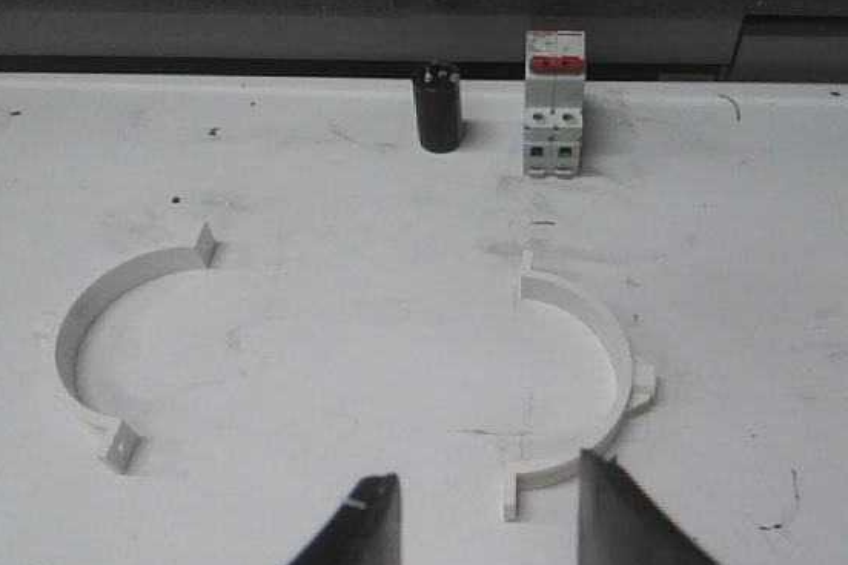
In the gripper's camera frame, the direction toward the dark cylinder is up.
For alignment with the dark cylinder, the direction of travel is left.
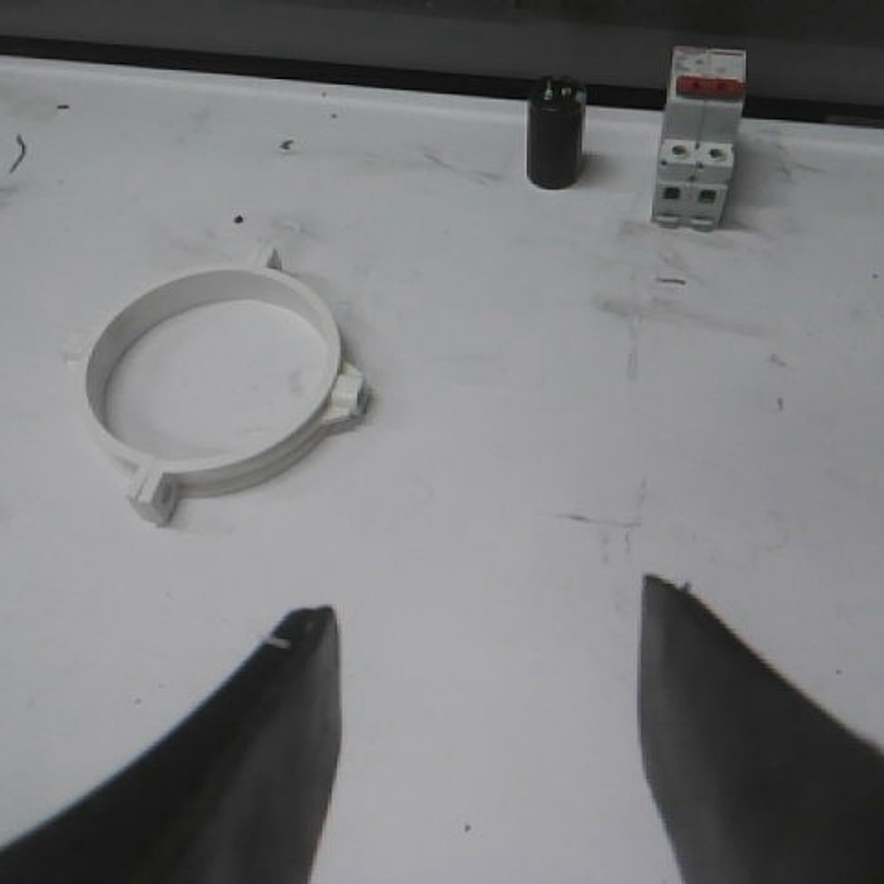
In the gripper's camera frame, the direction toward the dark cylinder is up.
For alignment with the dark cylinder, the direction of travel is right.
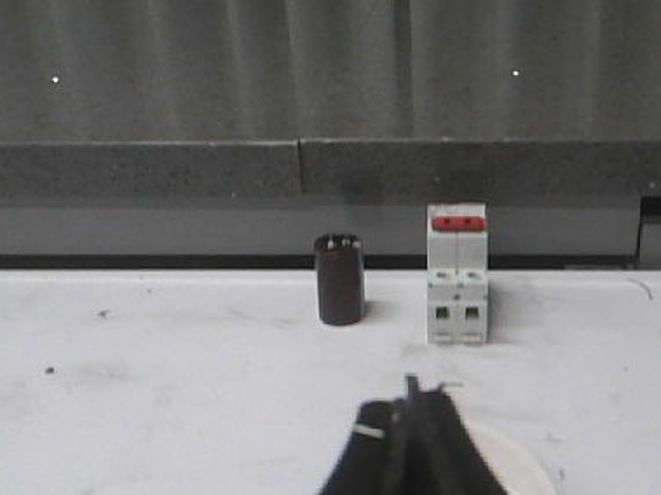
For alignment with the dark cylinder, the direction of travel is left.
